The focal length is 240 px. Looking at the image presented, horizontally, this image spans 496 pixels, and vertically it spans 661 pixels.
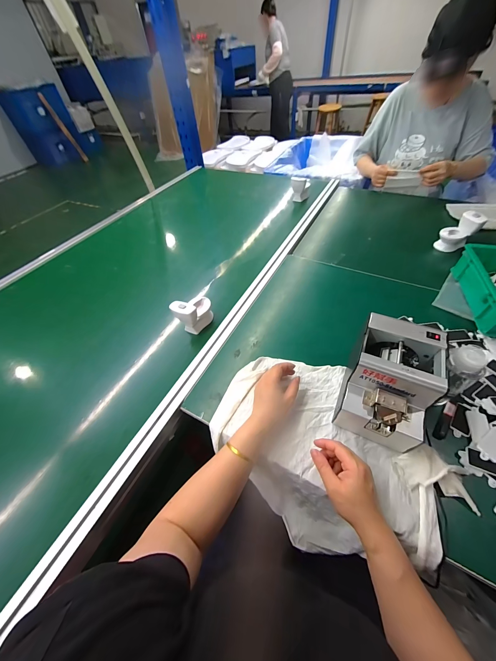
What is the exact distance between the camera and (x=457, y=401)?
47.4 cm

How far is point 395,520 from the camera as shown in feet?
1.199

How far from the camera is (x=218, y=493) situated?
36.3cm

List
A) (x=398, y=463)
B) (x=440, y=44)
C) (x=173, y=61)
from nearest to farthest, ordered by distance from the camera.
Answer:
1. (x=398, y=463)
2. (x=440, y=44)
3. (x=173, y=61)

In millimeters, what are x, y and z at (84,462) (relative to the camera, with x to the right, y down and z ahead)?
(-752, 612, 1095)

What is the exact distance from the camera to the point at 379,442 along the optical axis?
432 mm

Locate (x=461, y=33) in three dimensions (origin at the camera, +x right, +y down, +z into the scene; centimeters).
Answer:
(65.9, -91.7, 73.3)

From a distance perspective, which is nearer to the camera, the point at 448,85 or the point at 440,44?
the point at 440,44

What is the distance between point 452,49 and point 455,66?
69 mm

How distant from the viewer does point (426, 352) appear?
0.414m

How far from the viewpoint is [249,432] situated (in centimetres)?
42.3

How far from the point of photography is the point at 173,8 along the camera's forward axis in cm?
125.1

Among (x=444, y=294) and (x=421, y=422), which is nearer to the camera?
(x=421, y=422)

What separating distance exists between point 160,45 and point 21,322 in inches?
64.87

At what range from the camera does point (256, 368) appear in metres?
0.544

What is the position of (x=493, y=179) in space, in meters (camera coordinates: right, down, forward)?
(1.304, -0.805, 1.262)

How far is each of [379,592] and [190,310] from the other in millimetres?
566

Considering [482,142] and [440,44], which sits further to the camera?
[482,142]

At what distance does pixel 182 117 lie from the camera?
4.924 feet

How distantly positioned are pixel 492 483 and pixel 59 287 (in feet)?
4.404

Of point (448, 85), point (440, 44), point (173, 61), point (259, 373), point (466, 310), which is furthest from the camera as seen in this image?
point (173, 61)

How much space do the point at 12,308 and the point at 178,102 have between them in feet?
4.998

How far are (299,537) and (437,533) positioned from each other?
0.243m
